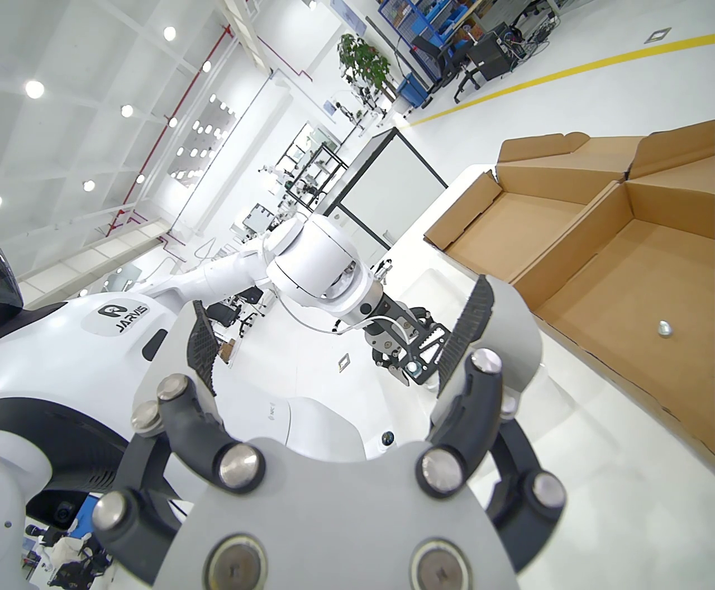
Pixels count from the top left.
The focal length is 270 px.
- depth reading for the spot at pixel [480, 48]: 9.5 ft
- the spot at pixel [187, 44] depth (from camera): 13.7 ft
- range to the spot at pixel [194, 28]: 13.2 ft
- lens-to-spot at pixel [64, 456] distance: 0.9 ft
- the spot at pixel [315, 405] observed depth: 1.8 ft
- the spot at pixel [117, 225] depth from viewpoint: 18.7 ft
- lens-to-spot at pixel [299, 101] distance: 17.5 ft
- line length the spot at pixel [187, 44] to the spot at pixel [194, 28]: 0.9 ft
